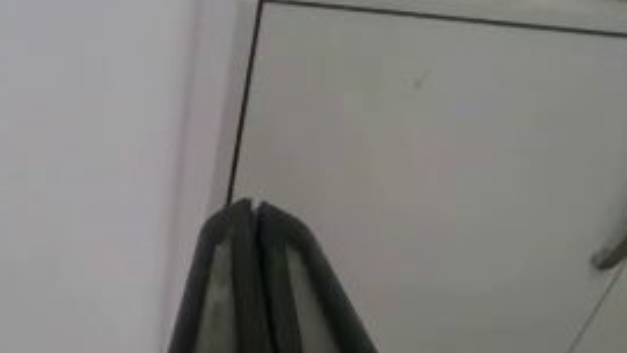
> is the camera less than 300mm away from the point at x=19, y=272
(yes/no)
No.
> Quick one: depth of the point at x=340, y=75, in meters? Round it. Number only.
0.27
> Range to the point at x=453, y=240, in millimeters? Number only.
321
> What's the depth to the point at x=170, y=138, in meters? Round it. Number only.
0.49
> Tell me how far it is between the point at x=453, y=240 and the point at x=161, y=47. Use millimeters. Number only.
230
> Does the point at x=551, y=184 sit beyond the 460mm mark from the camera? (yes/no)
No.
